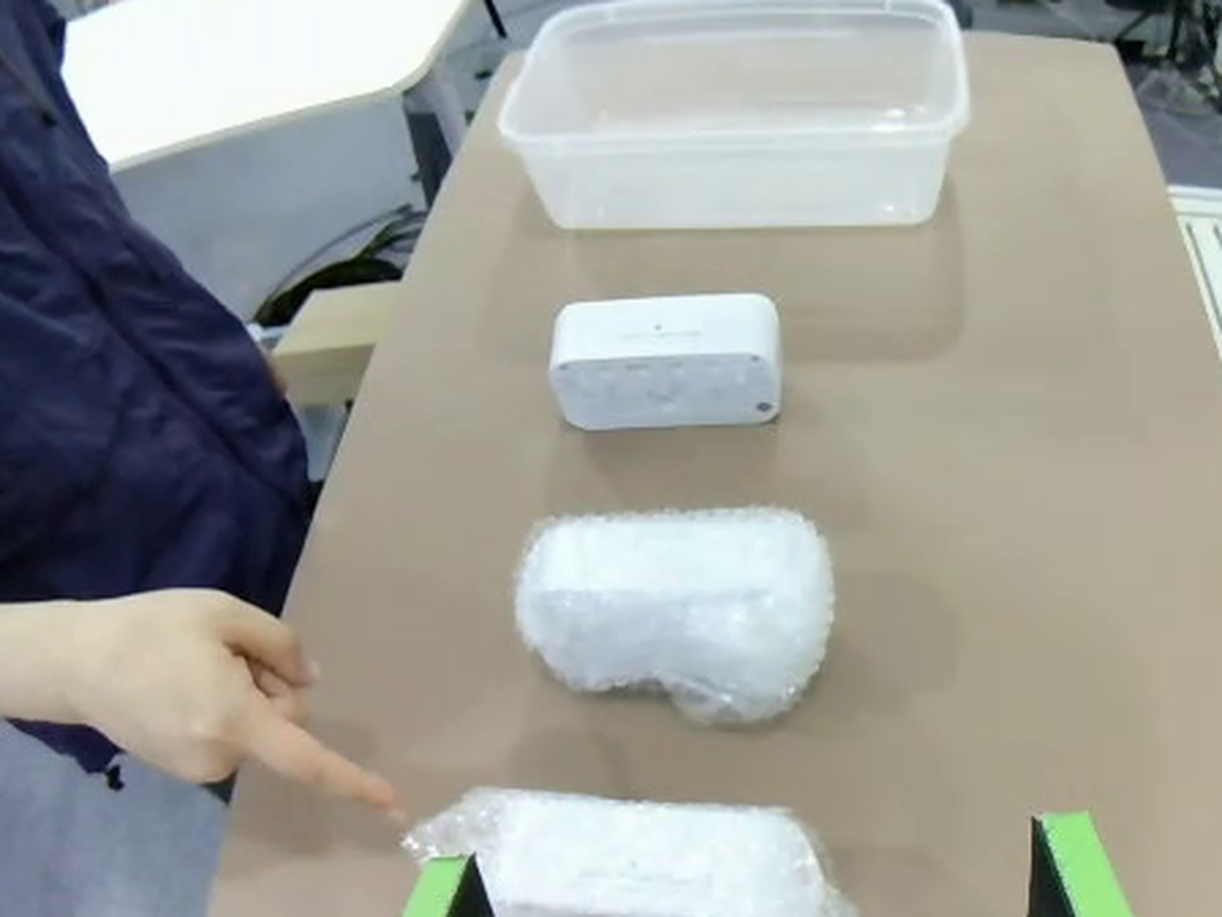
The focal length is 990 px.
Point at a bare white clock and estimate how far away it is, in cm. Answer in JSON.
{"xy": [662, 363], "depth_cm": 55.6}
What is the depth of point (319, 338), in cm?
165.0
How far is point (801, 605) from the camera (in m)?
0.454
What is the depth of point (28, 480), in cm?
46.1
